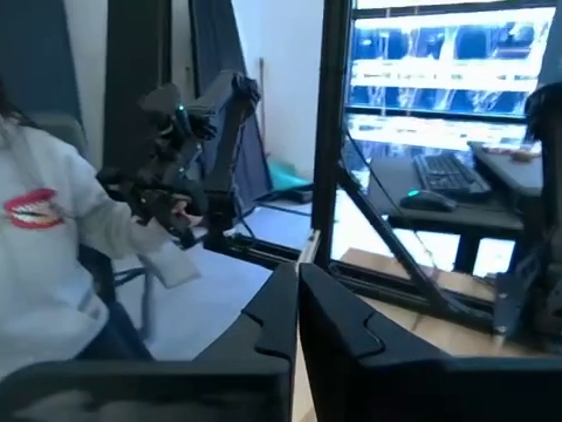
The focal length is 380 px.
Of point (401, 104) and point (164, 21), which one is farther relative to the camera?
point (401, 104)

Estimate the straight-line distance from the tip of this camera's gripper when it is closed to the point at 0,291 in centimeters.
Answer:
55.8

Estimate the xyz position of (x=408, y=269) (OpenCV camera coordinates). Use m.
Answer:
(0.214, 0.098, 0.650)

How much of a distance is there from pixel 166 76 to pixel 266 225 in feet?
4.356

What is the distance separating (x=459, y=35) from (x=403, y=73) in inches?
16.97

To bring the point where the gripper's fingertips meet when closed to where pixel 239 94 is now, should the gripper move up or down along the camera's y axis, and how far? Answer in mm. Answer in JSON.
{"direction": "up", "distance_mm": 317}

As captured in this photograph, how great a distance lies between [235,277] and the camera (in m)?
2.124

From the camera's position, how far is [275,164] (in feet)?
13.098

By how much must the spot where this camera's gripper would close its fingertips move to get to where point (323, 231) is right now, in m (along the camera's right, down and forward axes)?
(0.071, 0.019, 0.585)

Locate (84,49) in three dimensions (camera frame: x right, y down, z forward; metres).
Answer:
(-1.260, -1.033, 2.363)

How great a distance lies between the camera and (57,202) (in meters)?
0.581

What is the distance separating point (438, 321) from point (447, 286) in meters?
0.117

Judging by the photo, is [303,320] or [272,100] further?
[272,100]

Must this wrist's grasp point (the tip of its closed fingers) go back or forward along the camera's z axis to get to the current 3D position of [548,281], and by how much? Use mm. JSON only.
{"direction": "forward", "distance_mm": 437}

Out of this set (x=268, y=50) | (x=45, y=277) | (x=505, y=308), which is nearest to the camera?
(x=45, y=277)

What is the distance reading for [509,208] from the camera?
0.962 m

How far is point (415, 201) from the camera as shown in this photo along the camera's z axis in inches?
37.86

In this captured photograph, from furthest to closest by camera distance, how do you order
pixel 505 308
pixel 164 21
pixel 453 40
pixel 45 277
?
pixel 453 40
pixel 164 21
pixel 505 308
pixel 45 277

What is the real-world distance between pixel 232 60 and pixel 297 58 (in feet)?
2.606

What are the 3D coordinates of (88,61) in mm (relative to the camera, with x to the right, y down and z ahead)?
(-1252, -969, 2393)

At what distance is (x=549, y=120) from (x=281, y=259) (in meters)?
0.514

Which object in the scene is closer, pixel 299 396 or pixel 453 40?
pixel 299 396

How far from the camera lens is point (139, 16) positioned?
2.326 metres

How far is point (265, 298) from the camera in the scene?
79 millimetres

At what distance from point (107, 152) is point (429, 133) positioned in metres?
2.399

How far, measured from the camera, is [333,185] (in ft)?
2.168

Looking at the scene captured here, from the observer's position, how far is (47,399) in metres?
0.034
